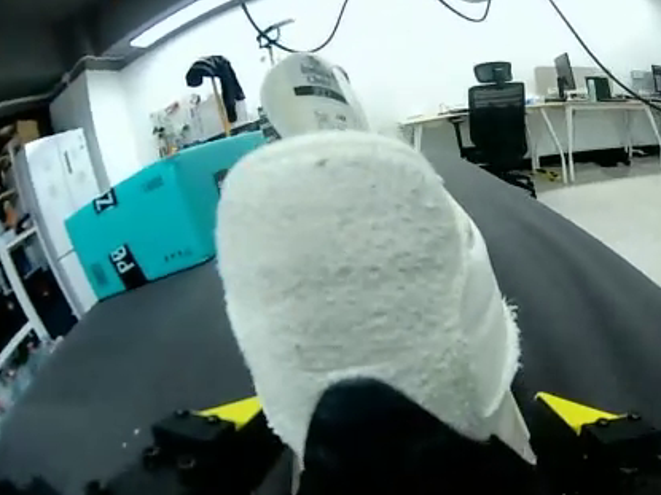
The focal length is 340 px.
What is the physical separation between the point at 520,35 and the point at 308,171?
3.625m

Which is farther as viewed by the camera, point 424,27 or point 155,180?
point 424,27

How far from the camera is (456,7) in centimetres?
243.4

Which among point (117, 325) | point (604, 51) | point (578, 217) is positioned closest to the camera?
point (117, 325)

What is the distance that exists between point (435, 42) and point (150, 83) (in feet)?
10.056

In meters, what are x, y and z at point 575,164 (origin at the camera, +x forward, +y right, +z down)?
(2.742, 2.475, -0.954)

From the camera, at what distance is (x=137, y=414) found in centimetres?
18.8

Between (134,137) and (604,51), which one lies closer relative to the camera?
(604,51)

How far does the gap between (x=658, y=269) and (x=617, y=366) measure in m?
1.657

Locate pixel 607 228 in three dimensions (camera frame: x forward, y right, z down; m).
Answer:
(1.491, 1.612, -0.162)

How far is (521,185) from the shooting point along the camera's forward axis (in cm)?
236.4

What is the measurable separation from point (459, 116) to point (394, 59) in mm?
918

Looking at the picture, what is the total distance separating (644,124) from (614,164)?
0.746 metres

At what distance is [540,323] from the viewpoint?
14.9cm

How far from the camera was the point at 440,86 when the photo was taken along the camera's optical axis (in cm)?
278.7

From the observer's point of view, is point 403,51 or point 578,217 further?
point 403,51

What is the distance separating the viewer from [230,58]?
9.624ft

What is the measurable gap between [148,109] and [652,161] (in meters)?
5.666

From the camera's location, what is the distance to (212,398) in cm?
18.3

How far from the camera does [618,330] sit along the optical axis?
0.120 metres

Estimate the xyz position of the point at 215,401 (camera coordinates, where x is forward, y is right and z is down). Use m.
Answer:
(0.179, -0.073, 0.089)

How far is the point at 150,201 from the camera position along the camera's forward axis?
1.376 ft

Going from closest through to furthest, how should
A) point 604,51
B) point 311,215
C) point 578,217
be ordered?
point 311,215, point 578,217, point 604,51
